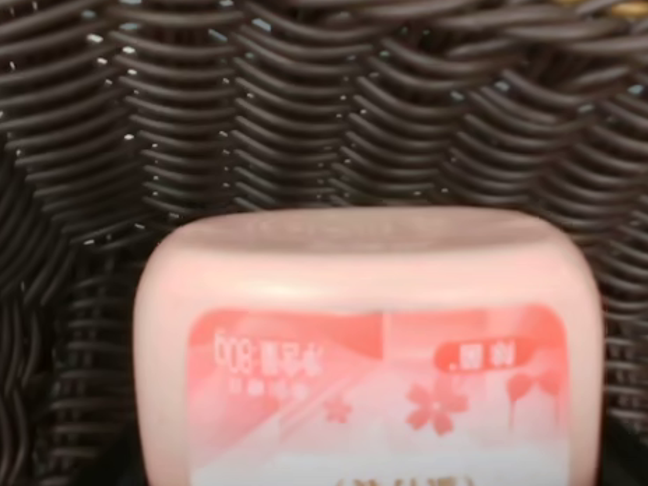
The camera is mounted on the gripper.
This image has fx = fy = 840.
In this picture, how far from the camera is the spot at pixel (455,137)? A rough figure will do. Write numbers in words.
Sixteen centimetres.
dist the spot at pixel (504,94) to the spot at pixel (91,482)? A rough figure will do. Write numbers in words.
Nine centimetres.
What's farther from the viewpoint: the spot at pixel (619,306) or the spot at pixel (235,66)?
The spot at pixel (619,306).
Estimate the camera's range to the spot at pixel (504,94). A rough figure will do. Write numbers in words.
Fifteen centimetres.
Along the viewing direction, how far away is the spot at pixel (91,482)? A rough figure will do. Write numbers in words.
Ten centimetres.
Camera distance of the spot at pixel (30,199)? A rough figure will do. Write numbers in words.
Seventeen centimetres.
Given 5 centimetres, is the spot at pixel (588,42) nearer the camera than that?
No.
